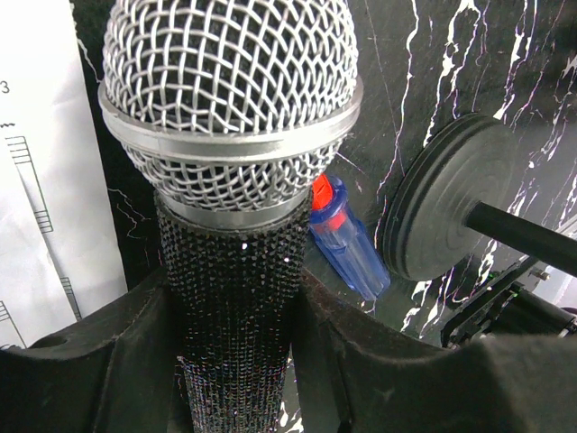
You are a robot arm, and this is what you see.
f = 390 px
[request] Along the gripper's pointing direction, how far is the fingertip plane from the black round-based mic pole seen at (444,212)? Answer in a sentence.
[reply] In the gripper's forward direction, the gap from the tips to the black round-based mic pole seen at (444,212) measures 2.5 inches.
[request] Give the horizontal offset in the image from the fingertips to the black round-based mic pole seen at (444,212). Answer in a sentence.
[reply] The lateral move that lines the hand up with the black round-based mic pole seen at (444,212) is 4.7 inches to the right.
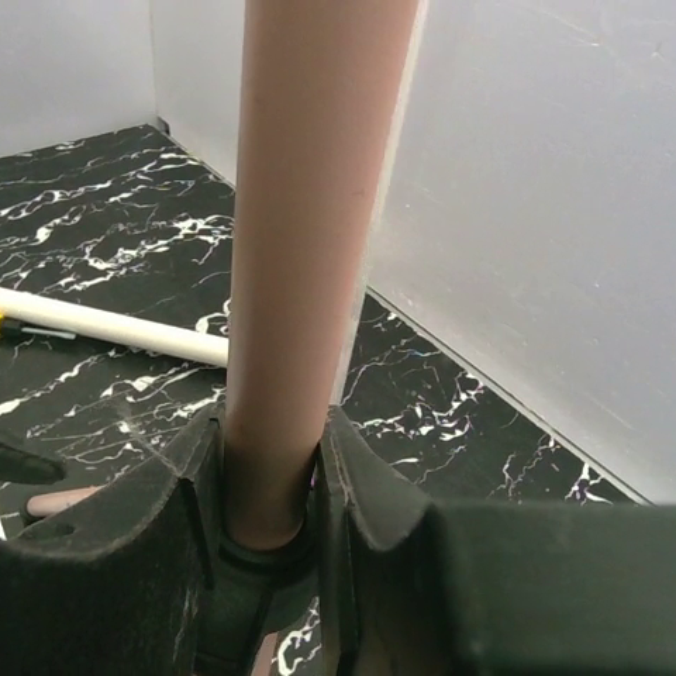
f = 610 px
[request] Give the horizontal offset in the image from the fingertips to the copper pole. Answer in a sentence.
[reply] The lateral move that lines the hand up with the copper pole is 0.4 inches to the right.
